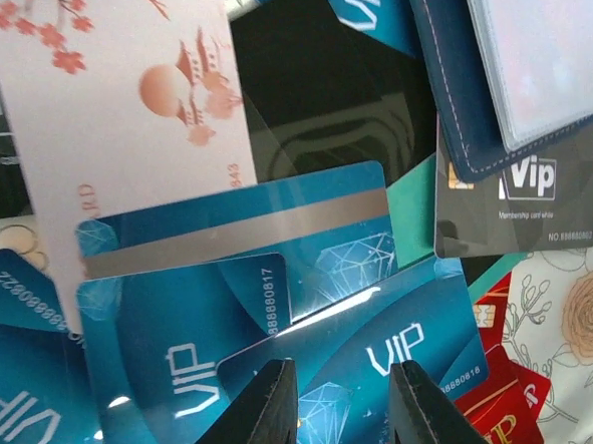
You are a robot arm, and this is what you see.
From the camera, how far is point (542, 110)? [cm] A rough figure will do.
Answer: 13
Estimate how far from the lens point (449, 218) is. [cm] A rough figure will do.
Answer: 14
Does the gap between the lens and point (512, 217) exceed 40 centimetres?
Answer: no
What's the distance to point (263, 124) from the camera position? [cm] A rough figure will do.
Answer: 12
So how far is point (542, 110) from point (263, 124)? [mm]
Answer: 90
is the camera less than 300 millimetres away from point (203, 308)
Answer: yes
